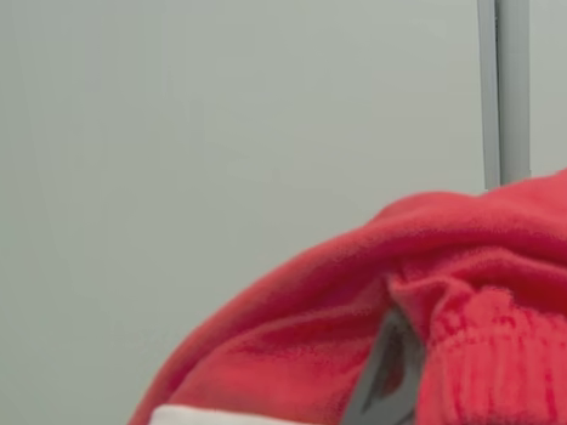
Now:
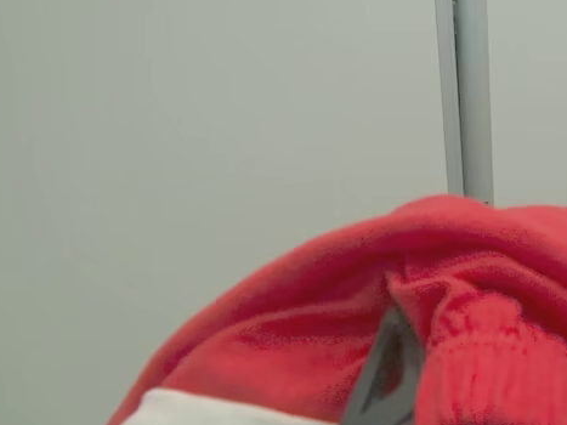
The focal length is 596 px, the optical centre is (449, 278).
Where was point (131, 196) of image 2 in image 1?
[176, 185]
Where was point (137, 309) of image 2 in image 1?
[181, 297]
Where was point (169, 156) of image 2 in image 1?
[213, 146]
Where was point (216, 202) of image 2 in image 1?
[258, 192]
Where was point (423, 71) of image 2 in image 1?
[463, 62]
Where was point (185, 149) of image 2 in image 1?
[229, 140]
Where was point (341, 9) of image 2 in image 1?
out of view
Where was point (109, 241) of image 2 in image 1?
[155, 229]
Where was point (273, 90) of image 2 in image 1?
[316, 81]
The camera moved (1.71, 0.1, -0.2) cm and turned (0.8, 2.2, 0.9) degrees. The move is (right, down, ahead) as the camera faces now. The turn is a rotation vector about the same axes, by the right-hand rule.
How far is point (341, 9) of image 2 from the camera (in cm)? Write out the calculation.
Same point in image 1: out of view, so can't triangulate
Estimated depth ≈ 62.8 cm
